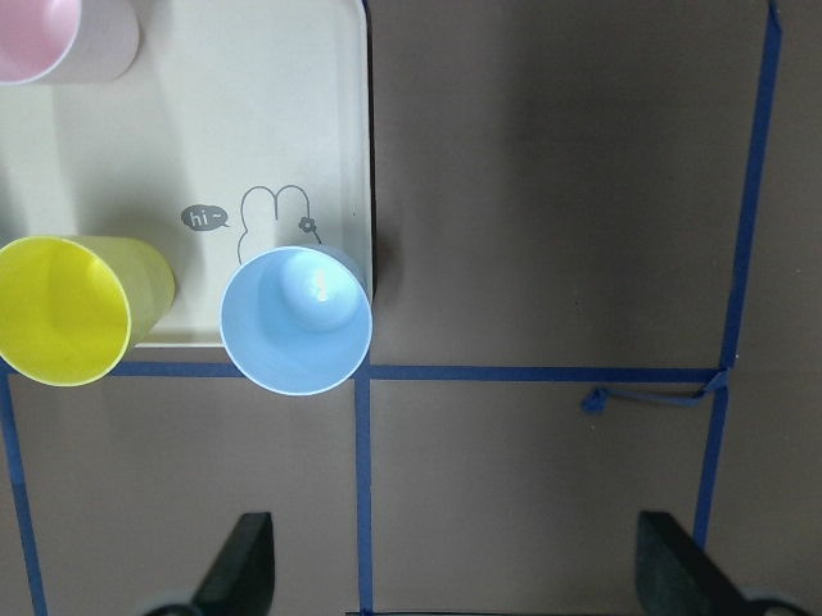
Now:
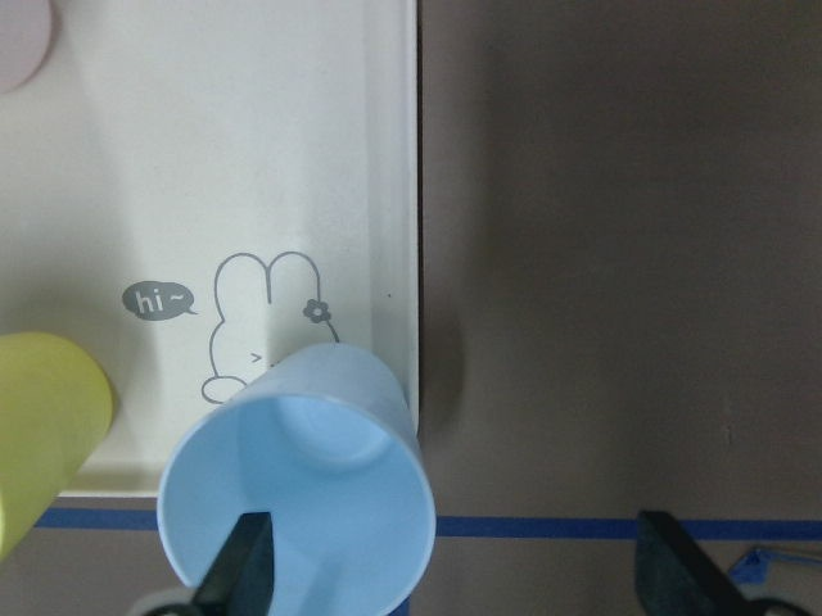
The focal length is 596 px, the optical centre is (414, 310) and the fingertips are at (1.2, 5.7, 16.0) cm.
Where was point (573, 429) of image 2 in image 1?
[475, 306]
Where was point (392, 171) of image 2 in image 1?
[354, 132]
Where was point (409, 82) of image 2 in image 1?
[363, 75]
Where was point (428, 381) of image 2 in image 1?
[379, 272]
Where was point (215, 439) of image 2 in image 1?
[246, 286]
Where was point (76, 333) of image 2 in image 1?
[152, 239]
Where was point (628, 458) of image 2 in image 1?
[512, 325]
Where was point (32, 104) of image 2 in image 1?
[124, 89]
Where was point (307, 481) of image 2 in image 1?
[300, 334]
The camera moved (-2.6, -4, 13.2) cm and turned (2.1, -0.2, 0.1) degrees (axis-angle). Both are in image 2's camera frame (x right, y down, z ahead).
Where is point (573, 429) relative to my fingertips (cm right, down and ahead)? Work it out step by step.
In image 1: (475, 306)
Lens distortion: small
Corrected for the turn = (475, 306) rotated by (-2.1, 0.2, -0.1) degrees = (477, 328)
Parallax in y = 328 - 429 = -101 px
Pixels from centre = 328 - 310 = 18 px
Depth = (focal length × move down - pixels from centre × move ahead) / parallax = (596 × (-4) - 18 × 13.2) / (-101) = (-2384 - 237.6) / (-101) = -2621.6 / (-101) = 26.0 cm
Right of the camera = (x - centre x) × depth / focal length = (573 - 414) × 26.0 / 596 = 6.9 cm
Down from the camera = (y - centre y) × depth / focal length = (429 - 310) × 26.0 / 596 = 5.2 cm
From the fingertips = (right, down, depth) - fingertips = (6.9, 5.2, 26.0) - (1.2, 5.7, 16.0) = (5.7, -0.5, 10.0) cm
Would the fingertips close on that exact spot? no
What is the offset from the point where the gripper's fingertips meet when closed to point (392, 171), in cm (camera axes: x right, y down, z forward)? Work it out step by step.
In image 1: (354, 132)
Lens distortion: small
Corrected for the turn = (354, 132) rotated by (-2.1, 0.2, -0.1) degrees = (356, 156)
Parallax in x = 356 - 392 = -36 px
Pixels from centre = 356 - 414 = -58 px
Depth = (focal length × move right - pixels from centre × move ahead) / parallax = (596 × (-2.6) - (-58) × 13.2) / (-36) = (-1549.6 - (-765.6)) / (-36) = -784 / (-36) = 21.8 cm
Right of the camera = (x - centre x) × depth / focal length = (392 - 414) × 21.8 / 596 = -0.8 cm
Down from the camera = (y - centre y) × depth / focal length = (171 - 310) × 21.8 / 596 = -5.1 cm
From the fingertips = (right, down, depth) - fingertips = (-0.8, -5.1, 21.8) - (1.2, 5.7, 16.0) = (-2.0, -10.8, 5.8) cm
Would the fingertips close on that exact spot? no
